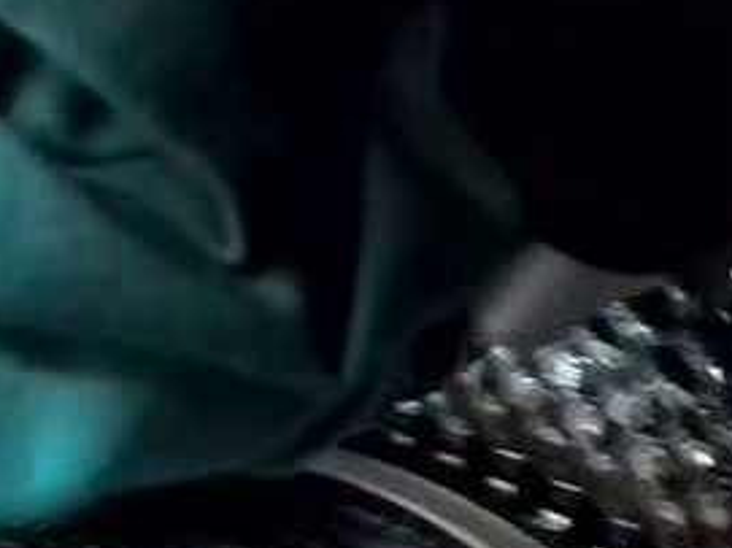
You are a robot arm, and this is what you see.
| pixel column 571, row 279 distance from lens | 3.3 in |
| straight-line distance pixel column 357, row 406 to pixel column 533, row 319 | 0.9 in |
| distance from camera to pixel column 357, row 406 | 3.1 in |
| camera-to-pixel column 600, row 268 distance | 3.1 in |
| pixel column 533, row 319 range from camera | 3.6 in |
